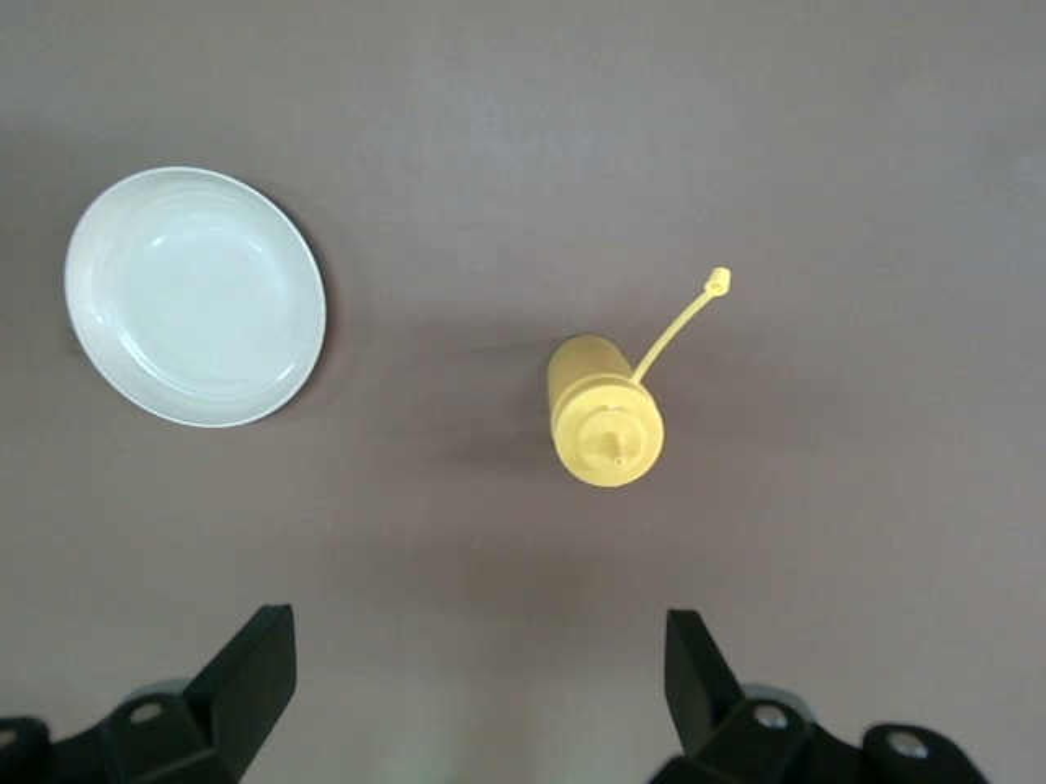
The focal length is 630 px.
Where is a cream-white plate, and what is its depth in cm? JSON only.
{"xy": [193, 286], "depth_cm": 49.7}
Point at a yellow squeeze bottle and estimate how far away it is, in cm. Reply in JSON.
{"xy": [608, 432], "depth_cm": 35.5}
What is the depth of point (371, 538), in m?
0.56
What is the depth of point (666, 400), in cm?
52.2
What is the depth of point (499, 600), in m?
0.57
